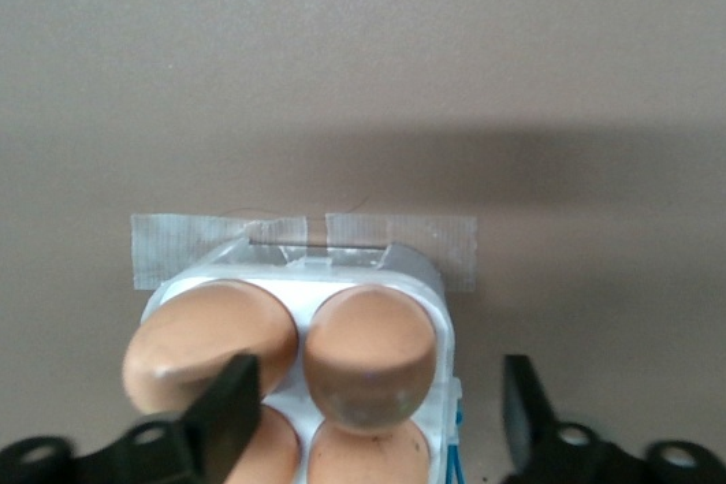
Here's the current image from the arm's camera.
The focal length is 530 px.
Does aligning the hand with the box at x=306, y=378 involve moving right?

No.

